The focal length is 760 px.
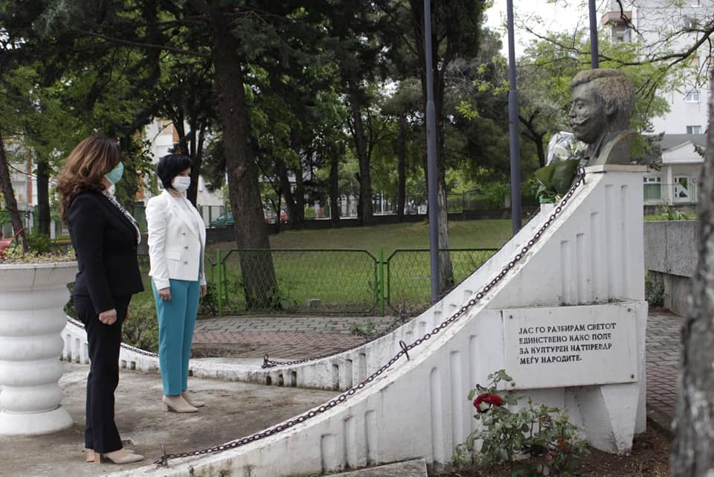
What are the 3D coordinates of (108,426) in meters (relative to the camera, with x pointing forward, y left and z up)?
(4.68, 1.54, -1.16)

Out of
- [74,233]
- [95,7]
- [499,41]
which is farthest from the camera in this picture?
[499,41]

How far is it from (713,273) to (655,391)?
583 centimetres

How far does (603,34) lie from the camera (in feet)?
107

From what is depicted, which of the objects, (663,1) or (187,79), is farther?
(187,79)

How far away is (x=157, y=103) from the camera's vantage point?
59.7ft

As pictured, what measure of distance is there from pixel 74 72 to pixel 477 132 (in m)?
28.1

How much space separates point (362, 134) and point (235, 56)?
96.4 feet

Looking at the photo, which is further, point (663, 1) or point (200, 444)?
point (663, 1)

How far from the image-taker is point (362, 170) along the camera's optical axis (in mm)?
44625

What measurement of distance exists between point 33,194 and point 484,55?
160 feet

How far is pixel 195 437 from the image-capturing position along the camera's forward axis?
5195 millimetres

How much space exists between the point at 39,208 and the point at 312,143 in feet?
65.9

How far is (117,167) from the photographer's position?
5090 millimetres

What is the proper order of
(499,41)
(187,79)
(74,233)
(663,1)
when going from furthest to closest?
(499,41)
(187,79)
(663,1)
(74,233)

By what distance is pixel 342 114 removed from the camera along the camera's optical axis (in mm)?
40375

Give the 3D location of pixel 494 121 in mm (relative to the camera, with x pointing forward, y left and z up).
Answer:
(42500, -7764, 6571)

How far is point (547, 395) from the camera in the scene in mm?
4875

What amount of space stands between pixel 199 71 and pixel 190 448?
594 inches

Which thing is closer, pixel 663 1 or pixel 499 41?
pixel 663 1

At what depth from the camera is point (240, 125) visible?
15.6 metres

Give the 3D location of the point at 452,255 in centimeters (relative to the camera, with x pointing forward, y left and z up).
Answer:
(1462, -185, -33)

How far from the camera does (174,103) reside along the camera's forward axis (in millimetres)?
18750
